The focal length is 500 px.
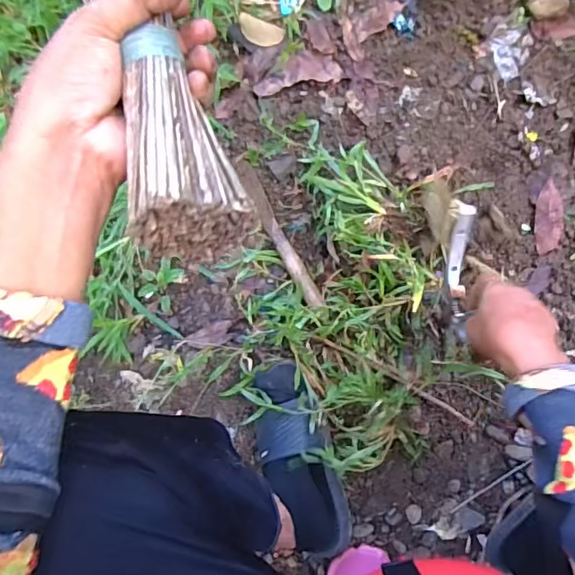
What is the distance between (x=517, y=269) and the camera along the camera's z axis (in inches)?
25.69

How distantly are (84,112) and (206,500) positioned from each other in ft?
1.066

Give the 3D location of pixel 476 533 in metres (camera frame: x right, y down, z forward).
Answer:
(0.254, 0.330, 0.630)

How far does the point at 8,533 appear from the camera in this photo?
0.848 ft

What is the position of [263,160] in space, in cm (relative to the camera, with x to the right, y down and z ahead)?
(-3.2, -18.3, 75.4)

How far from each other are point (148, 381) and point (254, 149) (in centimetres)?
37.9

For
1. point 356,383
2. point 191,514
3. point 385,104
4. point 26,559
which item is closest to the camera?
point 26,559

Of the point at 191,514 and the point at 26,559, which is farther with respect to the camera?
the point at 191,514

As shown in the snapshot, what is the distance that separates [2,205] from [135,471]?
0.643ft

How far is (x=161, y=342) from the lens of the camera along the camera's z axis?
2.479ft

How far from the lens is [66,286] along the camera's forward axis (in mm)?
278

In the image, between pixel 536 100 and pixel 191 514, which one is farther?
pixel 536 100

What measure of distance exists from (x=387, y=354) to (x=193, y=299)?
1.003ft

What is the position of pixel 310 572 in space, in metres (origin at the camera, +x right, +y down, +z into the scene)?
(0.034, 0.401, 0.675)

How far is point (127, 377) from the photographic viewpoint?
2.505 ft

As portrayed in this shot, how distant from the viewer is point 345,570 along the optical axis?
0.654m

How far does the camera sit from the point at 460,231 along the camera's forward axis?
552 millimetres

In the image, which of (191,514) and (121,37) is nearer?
(121,37)

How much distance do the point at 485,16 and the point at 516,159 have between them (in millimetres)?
212

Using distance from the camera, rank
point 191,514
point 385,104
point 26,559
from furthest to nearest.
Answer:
point 385,104, point 191,514, point 26,559

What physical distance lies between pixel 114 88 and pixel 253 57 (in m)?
0.555

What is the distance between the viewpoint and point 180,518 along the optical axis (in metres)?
0.375

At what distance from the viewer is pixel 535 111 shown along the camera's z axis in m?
0.690
